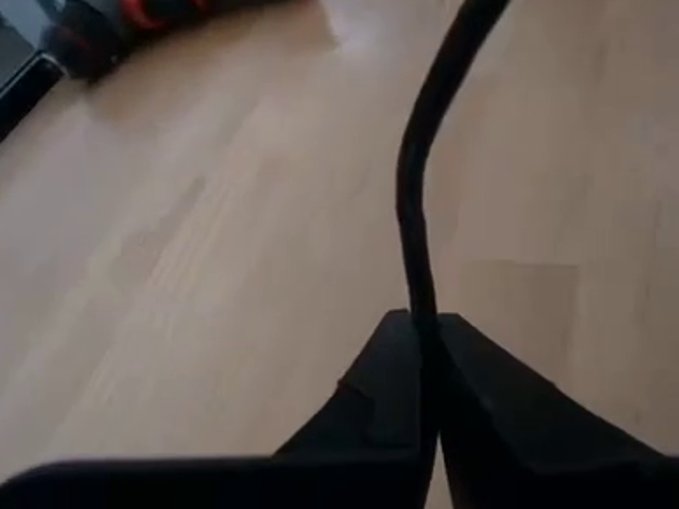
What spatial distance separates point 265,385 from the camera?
193 mm

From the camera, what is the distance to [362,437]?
61 millimetres

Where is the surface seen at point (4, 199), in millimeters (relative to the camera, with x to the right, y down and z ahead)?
(-201, -33, 353)

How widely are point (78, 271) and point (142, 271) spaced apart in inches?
1.63

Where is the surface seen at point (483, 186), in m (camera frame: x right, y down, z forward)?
(0.054, -0.025, 0.208)

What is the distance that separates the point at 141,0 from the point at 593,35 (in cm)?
29.8

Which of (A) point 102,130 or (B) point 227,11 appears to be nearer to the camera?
(A) point 102,130

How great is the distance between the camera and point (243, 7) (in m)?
0.40

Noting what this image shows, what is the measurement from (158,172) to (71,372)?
0.11 metres

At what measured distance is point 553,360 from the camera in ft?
0.52

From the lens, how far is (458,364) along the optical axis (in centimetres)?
8.2

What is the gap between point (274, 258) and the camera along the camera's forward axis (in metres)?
0.23

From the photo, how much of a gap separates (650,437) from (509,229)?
0.262ft

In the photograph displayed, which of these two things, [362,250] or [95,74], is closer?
[362,250]

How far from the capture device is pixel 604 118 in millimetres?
205

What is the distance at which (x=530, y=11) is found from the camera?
10.39 inches

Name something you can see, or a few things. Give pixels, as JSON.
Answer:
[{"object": "black cable", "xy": [418, 146]}]

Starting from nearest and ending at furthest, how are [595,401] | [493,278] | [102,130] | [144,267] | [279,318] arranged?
1. [595,401]
2. [493,278]
3. [279,318]
4. [144,267]
5. [102,130]
